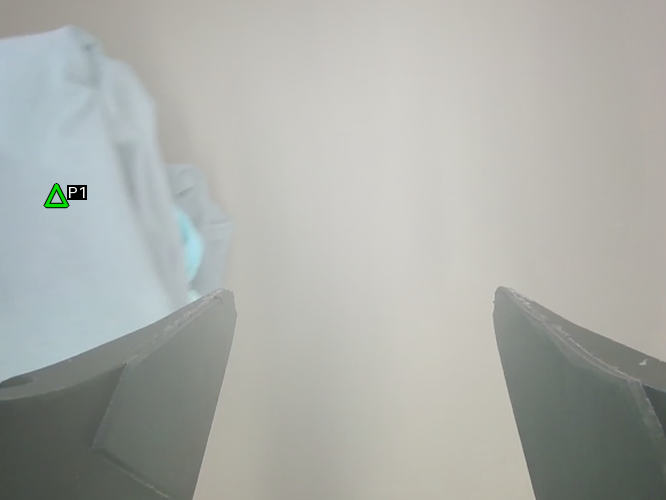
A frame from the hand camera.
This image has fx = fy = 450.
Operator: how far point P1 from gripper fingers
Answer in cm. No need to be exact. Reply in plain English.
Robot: 18 cm from the fingertips.
